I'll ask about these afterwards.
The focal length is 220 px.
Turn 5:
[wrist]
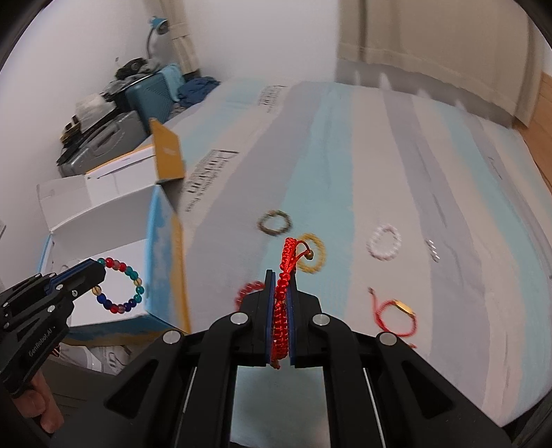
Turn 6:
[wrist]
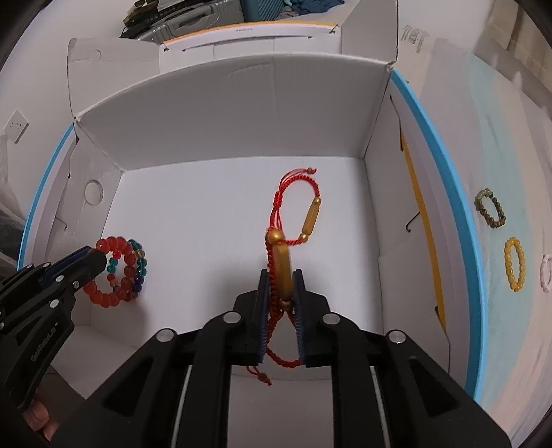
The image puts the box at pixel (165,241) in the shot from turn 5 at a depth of 30.3 cm.
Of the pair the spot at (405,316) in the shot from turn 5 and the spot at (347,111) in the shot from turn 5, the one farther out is the spot at (347,111) in the shot from turn 5.
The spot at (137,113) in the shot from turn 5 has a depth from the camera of 79.0 cm.
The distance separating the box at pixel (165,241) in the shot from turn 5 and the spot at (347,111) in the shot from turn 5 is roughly 76.6 cm.
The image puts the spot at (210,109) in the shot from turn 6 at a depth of 17.1 cm.
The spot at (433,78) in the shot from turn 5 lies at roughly 70.5 cm from the camera.
